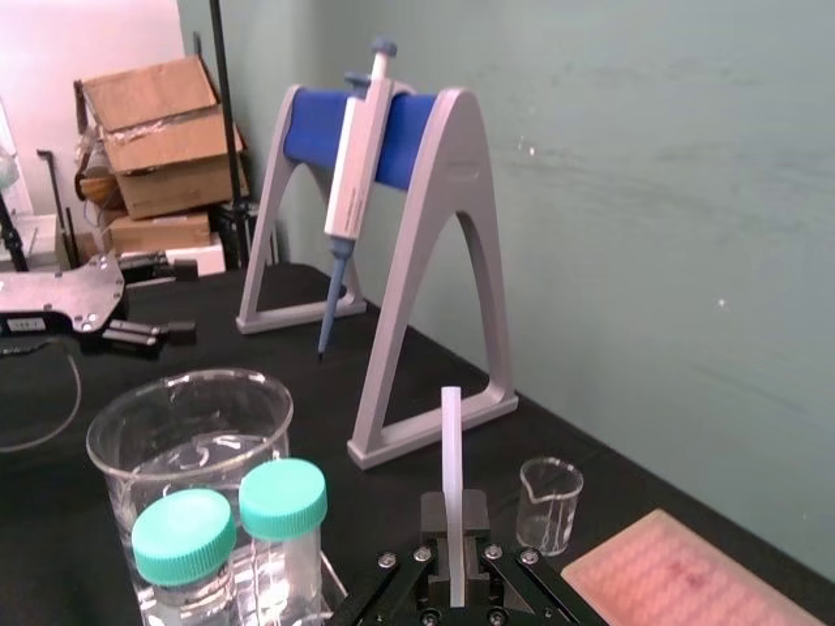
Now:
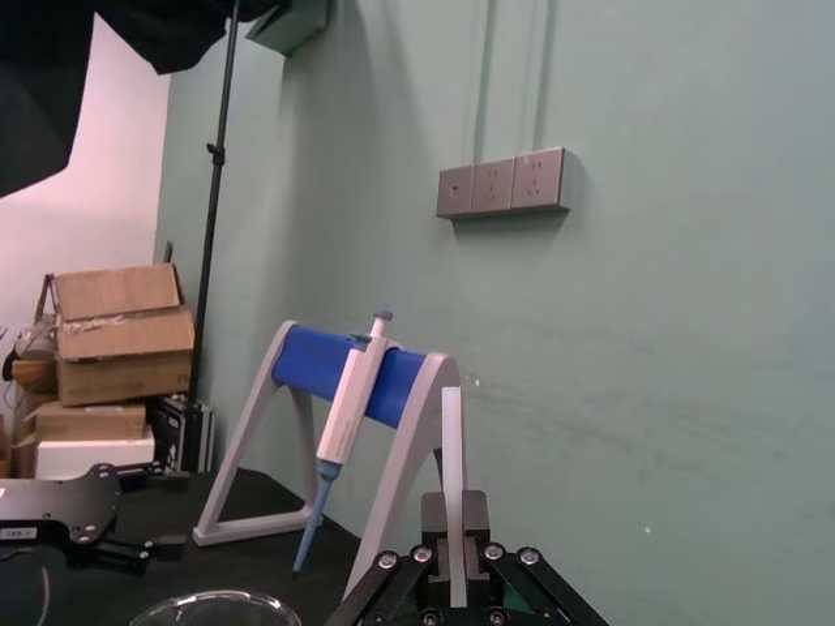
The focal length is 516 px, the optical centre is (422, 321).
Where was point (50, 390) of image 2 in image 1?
[120, 206]
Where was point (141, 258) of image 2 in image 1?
[170, 55]
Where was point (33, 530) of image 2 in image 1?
[40, 320]
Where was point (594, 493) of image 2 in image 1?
[662, 266]
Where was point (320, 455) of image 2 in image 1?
[328, 231]
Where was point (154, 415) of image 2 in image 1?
[219, 222]
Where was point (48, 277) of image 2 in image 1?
[77, 84]
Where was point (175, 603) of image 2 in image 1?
[166, 383]
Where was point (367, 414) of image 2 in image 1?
[377, 178]
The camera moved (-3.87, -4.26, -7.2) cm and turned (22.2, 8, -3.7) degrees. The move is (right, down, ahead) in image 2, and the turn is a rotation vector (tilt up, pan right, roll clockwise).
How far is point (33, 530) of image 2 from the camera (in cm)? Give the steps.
In image 1: (40, 320)
Lens distortion: small
Without the rotation = (40, 320) rotated by (-22.2, -8, 3.7) degrees = (-128, 511)
Parallax in x = -128 - 33 = -161 px
Pixels from centre = -128 - 422 = -550 px
Depth = (focal length * move right - pixels from centre * move ahead) / parallax = (516 * (-3.87) - (-550) * (-7.2)) / (-161) = (-1996.92 - 3960) / (-161) = -5956.92 / (-161) = 37.0 cm
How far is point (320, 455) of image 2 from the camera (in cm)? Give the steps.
In image 1: (328, 231)
Lens distortion: small
Without the rotation = (328, 231) rotated by (-22.2, -8, 3.7) degrees = (249, 425)
Parallax in x = 249 - 320 = -71 px
Pixels from centre = 249 - 422 = -173 px
Depth = (focal length * move right - pixels from centre * move ahead) / parallax = (516 * (-3.87) - (-173) * (-7.2)) / (-71) = (-1996.92 - 1245.6) / (-71) = -3242.52 / (-71) = 45.7 cm
